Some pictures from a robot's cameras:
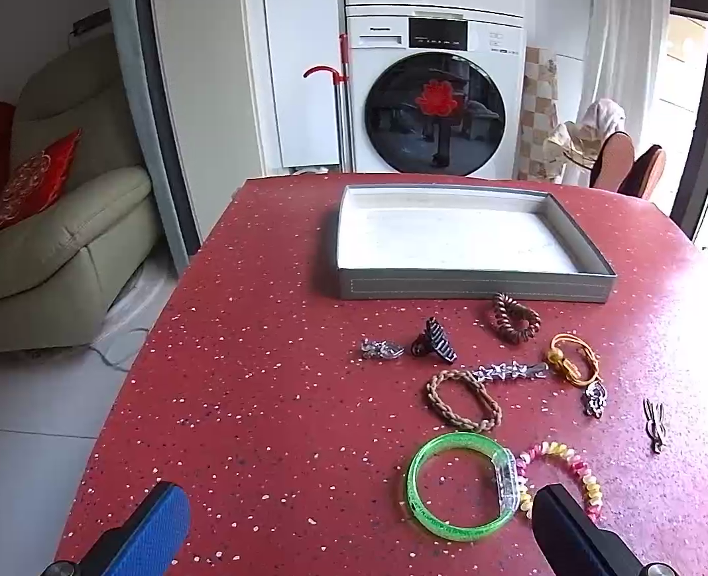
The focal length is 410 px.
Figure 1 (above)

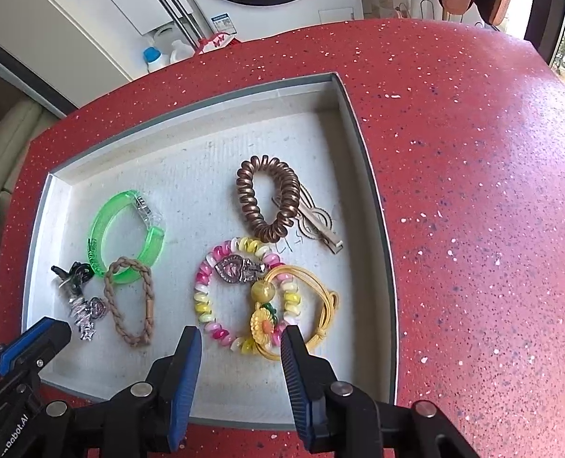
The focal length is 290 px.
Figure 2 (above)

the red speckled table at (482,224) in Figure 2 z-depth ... 15.7 centimeters.
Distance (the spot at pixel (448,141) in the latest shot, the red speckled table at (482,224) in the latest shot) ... 6.5 centimeters.
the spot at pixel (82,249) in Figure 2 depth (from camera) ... 21.5 centimeters.
